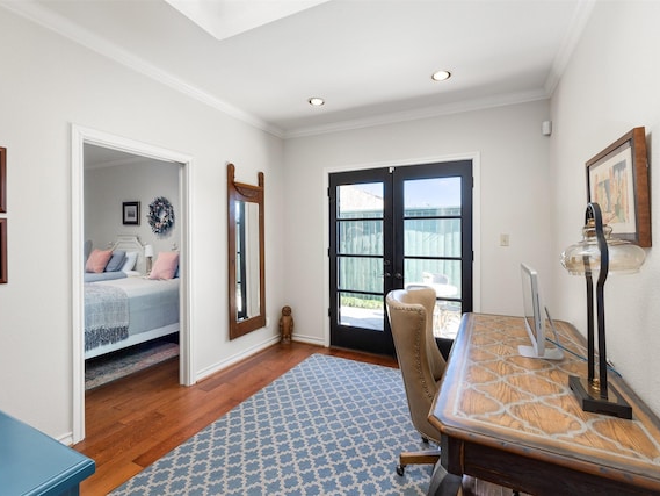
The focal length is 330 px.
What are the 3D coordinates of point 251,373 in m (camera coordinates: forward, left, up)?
(3.22, 0.77, -1.23)

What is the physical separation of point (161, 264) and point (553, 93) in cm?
484

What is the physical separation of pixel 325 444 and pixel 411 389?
0.84 m

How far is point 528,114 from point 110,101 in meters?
3.41

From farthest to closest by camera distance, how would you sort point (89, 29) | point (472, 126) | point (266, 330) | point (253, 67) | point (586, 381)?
1. point (266, 330)
2. point (472, 126)
3. point (253, 67)
4. point (89, 29)
5. point (586, 381)

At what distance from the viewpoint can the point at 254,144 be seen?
3678mm

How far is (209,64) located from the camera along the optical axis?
251 cm

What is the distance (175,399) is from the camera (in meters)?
2.73

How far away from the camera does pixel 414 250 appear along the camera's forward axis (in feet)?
11.3

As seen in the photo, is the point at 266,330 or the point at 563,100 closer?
the point at 563,100

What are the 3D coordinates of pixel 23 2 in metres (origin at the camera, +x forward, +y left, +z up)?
(1.84, 1.69, 1.35)

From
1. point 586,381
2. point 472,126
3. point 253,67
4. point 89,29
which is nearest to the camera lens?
point 586,381

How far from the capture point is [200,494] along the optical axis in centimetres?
171

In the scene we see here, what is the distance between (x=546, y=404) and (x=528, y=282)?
1.91 ft

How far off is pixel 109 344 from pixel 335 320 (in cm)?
234

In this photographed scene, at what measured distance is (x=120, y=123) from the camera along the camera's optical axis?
2386mm

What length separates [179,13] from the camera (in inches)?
75.5

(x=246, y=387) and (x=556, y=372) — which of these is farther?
(x=246, y=387)

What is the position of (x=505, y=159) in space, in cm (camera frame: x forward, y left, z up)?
(306, -165, 83)

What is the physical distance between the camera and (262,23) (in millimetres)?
2015

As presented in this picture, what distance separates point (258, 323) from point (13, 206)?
2366 millimetres

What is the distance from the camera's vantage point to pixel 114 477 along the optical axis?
1.84 meters

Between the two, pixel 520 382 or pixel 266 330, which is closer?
pixel 520 382
